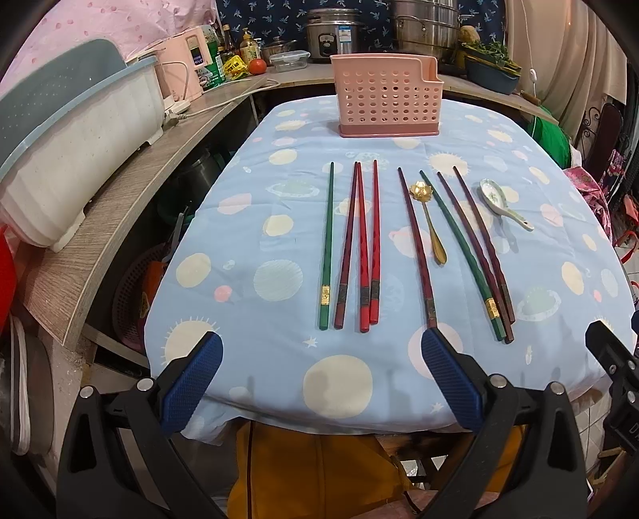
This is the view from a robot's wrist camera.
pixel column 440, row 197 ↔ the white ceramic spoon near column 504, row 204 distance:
9 cm
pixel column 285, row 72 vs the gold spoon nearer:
The gold spoon
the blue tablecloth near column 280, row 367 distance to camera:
18 cm
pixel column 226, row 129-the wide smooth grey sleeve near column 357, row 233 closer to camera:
No wide smooth grey sleeve in this image
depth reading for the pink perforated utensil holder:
32 cm
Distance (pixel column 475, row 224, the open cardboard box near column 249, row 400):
Not found
